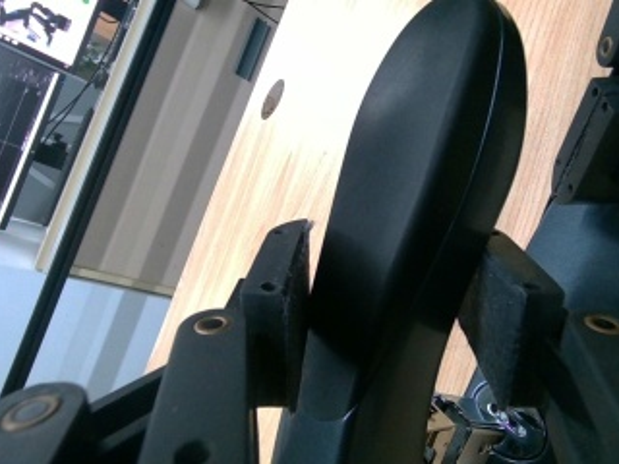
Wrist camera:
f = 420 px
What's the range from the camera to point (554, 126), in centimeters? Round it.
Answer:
Looks like 18 centimeters.
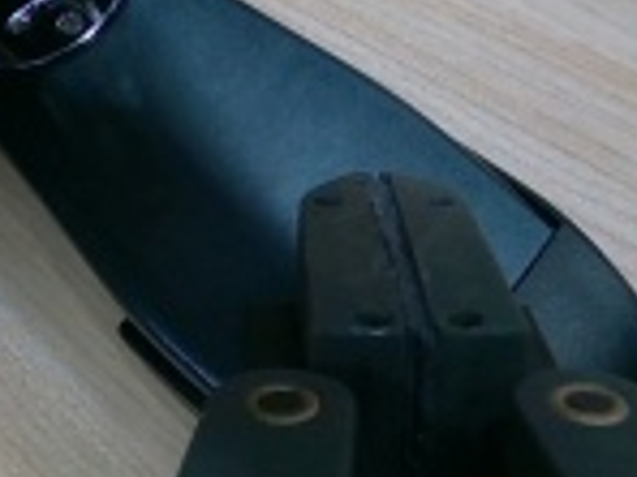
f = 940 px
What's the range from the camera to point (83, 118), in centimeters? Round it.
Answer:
Looks like 14 centimeters.
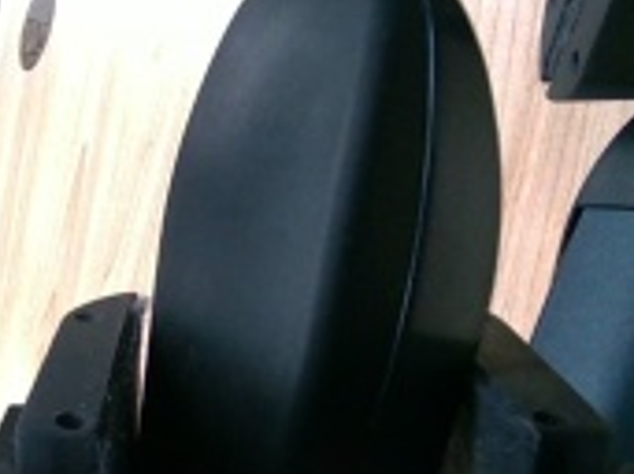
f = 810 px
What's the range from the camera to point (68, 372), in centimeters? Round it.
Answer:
Looks like 8 centimeters.
